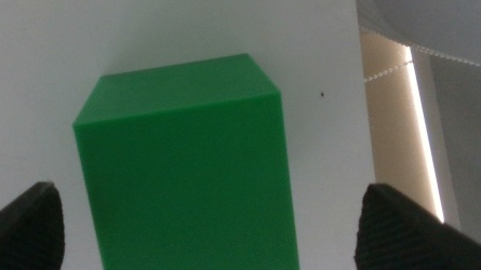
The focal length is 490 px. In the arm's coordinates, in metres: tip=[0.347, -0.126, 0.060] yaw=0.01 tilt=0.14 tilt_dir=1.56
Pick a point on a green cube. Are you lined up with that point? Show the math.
Green cube: pixel (185, 169)
Spot straight below the gripper: (212, 212)
Error right in the image ≈ -0.007 m
Error up in the image ≈ 0.011 m
Image right, in the arm's axes = (cos(yaw), sin(yaw)) = (cos(0.01), sin(0.01)) = (1.000, 0.010)
Image up, in the arm's axes = (-sin(yaw), cos(yaw)) = (-0.010, 1.000)
Move = error right · image right + error up · image up = -0.007 · (1.000, 0.010) + 0.011 · (-0.010, 1.000) = (-0.007, 0.011) m
New position = tip + move = (0.347, -0.126) + (-0.007, 0.011) = (0.340, -0.115) m
Length of the move = √((-0.007)² + 0.011²) = 0.013 m
Lined up (within 0.02 m)? 0.013 < 0.02, so yes
